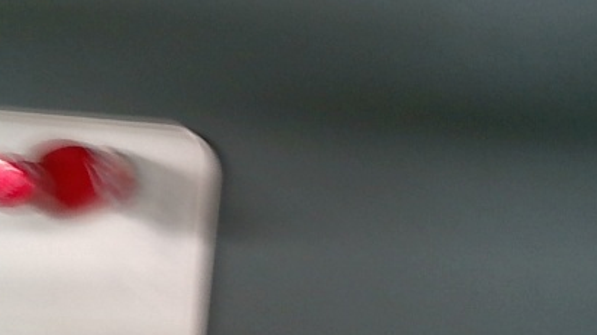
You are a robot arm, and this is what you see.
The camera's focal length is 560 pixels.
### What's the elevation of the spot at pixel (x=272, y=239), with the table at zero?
0.00m.

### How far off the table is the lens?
0.46m.

